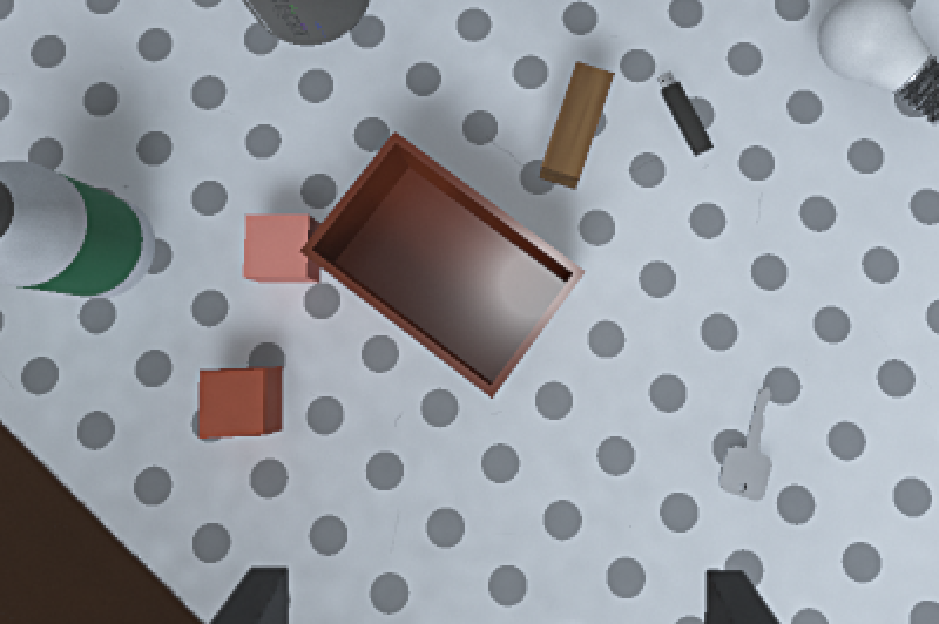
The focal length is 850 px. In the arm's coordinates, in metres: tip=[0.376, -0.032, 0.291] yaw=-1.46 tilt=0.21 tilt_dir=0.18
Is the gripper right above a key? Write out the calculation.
Key: at (747, 458)
Spot straight below the gripper: (506, 456)
Error right in the picture ≈ 0.115 m
Error up in the picture ≈ 0.001 m
Picture right, in the arm's axes = (cos(yaw), sin(yaw)) = (cos(-1.46), sin(-1.46)) = (0.111, -0.994)
Picture up, in the arm's axes = (-sin(yaw), cos(yaw)) = (0.994, 0.111)
Move = error right * picture right + error up * picture up = 0.115 * (0.111, -0.994) + 0.001 * (0.994, 0.111) = (0.014, -0.114) m
Target = tip + move = (0.376, -0.032) + (0.014, -0.114) = (0.390, -0.146) m
Length of the move = sqrt(0.014^2 + (-0.114)^2) = 0.115 m
Lined up (within 0.02 m)? 0.115 >= 0.02, so no
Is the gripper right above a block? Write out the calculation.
Block: at (240, 402)
Spot straight below the gripper: (506, 456)
Error right in the picture ≈ -0.121 m
Error up in the picture ≈ 0.026 m
Picture right, in the arm's axes = (cos(yaw), sin(yaw)) = (cos(-1.46), sin(-1.46)) = (0.111, -0.994)
Picture up, in the arm's axes = (-sin(yaw), cos(yaw)) = (0.994, 0.111)
Move = error right * picture right + error up * picture up = -0.121 * (0.111, -0.994) + 0.026 * (0.994, 0.111) = (0.012, 0.123) m
Target = tip + move = (0.376, -0.032) + (0.012, 0.123) = (0.388, 0.091) m
Length of the move = sqrt(0.012^2 + 0.123^2) = 0.124 m
Lined up (within 0.02 m)? 0.124 >= 0.02, so no
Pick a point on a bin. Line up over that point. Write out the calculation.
Bin: at (442, 263)
Spot straight below the gripper: (506, 456)
Error right in the picture ≈ -0.033 m
Error up in the picture ≈ 0.093 m
Picture right, in the arm's axes = (cos(yaw), sin(yaw)) = (cos(-1.46), sin(-1.46)) = (0.111, -0.994)
Picture up, in the arm's axes = (-sin(yaw), cos(yaw)) = (0.994, 0.111)
Move = error right * picture right + error up * picture up = -0.033 * (0.111, -0.994) + 0.093 * (0.994, 0.111) = (0.089, 0.043) m
Target = tip + move = (0.376, -0.032) + (0.089, 0.043) = (0.465, 0.011) m
Length of the move = sqrt(0.089^2 + 0.043^2) = 0.099 m
Lined up to begin with (within 0.02 m)? 0.099 >= 0.02, so no
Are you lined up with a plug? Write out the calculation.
Plug: at (684, 113)
Spot straight below the gripper: (506, 456)
Error right in the picture ≈ 0.088 m
Error up in the picture ≈ 0.170 m
Picture right, in the arm's axes = (cos(yaw), sin(yaw)) = (cos(-1.46), sin(-1.46)) = (0.111, -0.994)
Picture up, in the arm's axes = (-sin(yaw), cos(yaw)) = (0.994, 0.111)
Move = error right * picture right + error up * picture up = 0.088 * (0.111, -0.994) + 0.170 * (0.994, 0.111) = (0.179, -0.069) m
Target = tip + move = (0.376, -0.032) + (0.179, -0.069) = (0.555, -0.101) m
Length of the move = sqrt(0.179^2 + (-0.069)^2) = 0.192 m
Lined up (within 0.02 m)? 0.192 >= 0.02, so no
